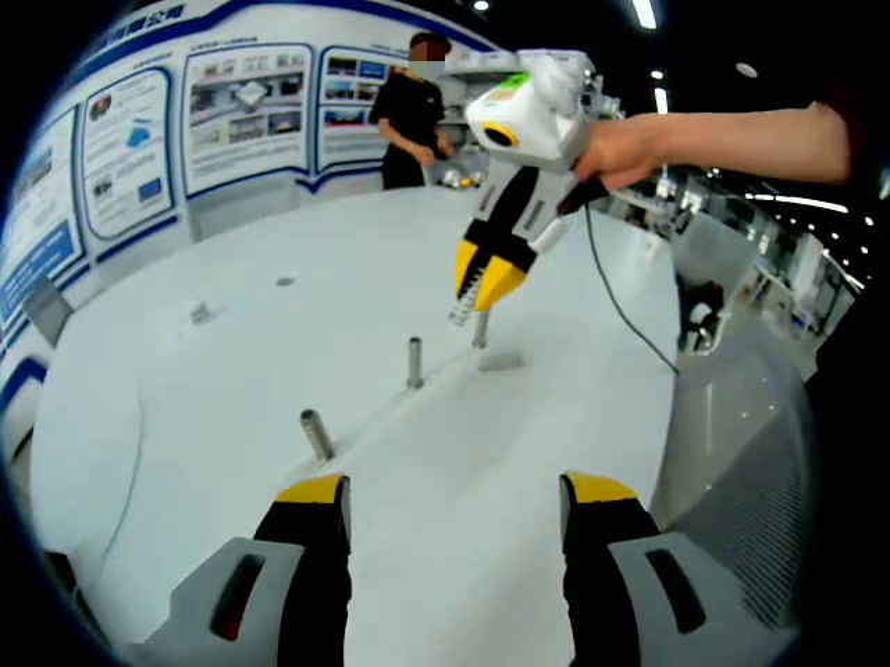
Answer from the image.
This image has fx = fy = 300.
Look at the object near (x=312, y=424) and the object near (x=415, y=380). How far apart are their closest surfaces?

10.1 cm

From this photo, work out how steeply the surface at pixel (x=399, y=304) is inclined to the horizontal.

0°

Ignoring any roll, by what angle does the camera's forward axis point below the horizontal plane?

37°

